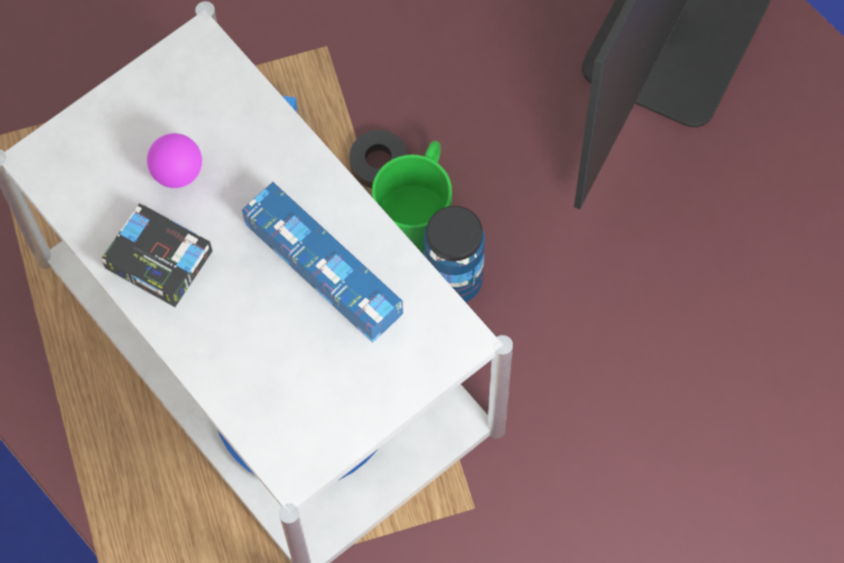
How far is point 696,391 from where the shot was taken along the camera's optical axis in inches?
94.58

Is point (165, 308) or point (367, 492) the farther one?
point (367, 492)

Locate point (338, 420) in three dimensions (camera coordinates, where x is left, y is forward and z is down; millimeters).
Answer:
(83, 2094, 137)

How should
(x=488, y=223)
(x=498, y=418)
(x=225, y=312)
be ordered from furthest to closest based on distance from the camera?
1. (x=488, y=223)
2. (x=498, y=418)
3. (x=225, y=312)

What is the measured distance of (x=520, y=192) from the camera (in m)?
2.494

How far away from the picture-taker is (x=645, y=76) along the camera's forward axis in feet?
7.984

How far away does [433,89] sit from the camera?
2.545m

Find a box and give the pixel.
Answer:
[156,254]

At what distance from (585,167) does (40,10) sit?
737mm

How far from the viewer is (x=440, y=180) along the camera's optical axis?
96.17 inches

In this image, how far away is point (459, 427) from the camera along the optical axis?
7.779 ft

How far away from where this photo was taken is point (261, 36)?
2.573 m

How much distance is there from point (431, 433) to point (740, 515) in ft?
1.168

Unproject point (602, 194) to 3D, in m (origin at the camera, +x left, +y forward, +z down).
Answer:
(-0.213, 2.492, -0.102)

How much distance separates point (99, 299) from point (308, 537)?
373 mm

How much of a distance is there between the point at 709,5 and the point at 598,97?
1.580 ft

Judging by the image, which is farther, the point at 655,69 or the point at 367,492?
the point at 655,69

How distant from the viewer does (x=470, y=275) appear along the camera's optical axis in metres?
2.366
